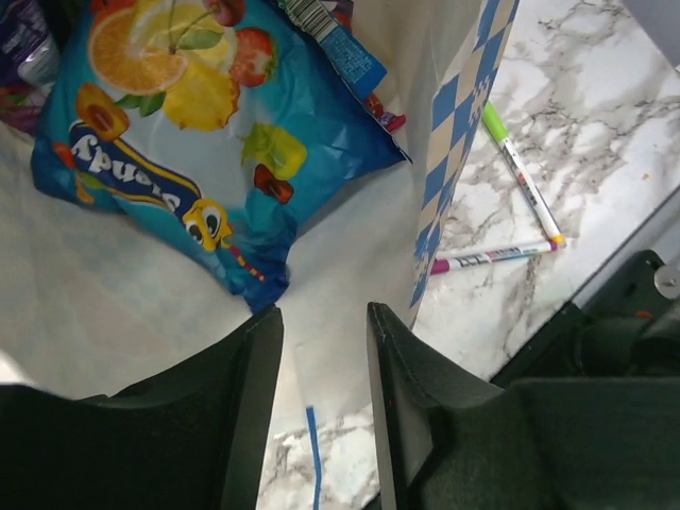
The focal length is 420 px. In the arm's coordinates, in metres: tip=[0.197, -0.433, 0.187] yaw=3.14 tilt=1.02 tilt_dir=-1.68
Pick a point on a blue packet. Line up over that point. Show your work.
Blue packet: pixel (199, 119)
Spot straight below the gripper: (294, 315)
Error right in the image ≈ -0.059 m
Error up in the image ≈ 0.110 m
Image right, in the arm's axes = (cos(yaw), sin(yaw)) = (cos(3.14), sin(3.14)) = (-1.000, 0.002)
Image up, in the arm's axes = (-sin(yaw), cos(yaw)) = (-0.002, -1.000)
Move = error right × image right + error up × image up = -0.059 × (-1.000, 0.002) + 0.110 × (-0.002, -1.000) = (0.059, -0.110) m
Target = tip + move = (0.197, -0.433) + (0.059, -0.110) = (0.256, -0.543) m
Distance to move = √(0.059² + (-0.110)²) = 0.125 m
Lined up before moving (within 0.02 m)? 0.125 ≥ 0.02, so no
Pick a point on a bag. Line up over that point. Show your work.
Bag: pixel (104, 307)
Spot straight below the gripper: (294, 315)
Error right in the image ≈ -0.133 m
Error up in the image ≈ 0.007 m
Image right, in the arm's axes = (cos(yaw), sin(yaw)) = (cos(3.14), sin(3.14)) = (-1.000, 0.002)
Image up, in the arm's axes = (-sin(yaw), cos(yaw)) = (-0.002, -1.000)
Move = error right × image right + error up × image up = -0.133 × (-1.000, 0.002) + 0.007 × (-0.002, -1.000) = (0.133, -0.007) m
Target = tip + move = (0.197, -0.433) + (0.133, -0.007) = (0.330, -0.440) m
Distance to move = √(0.133² + (-0.007)²) = 0.133 m
Lined up before moving (within 0.02 m)? 0.133 ≥ 0.02, so no
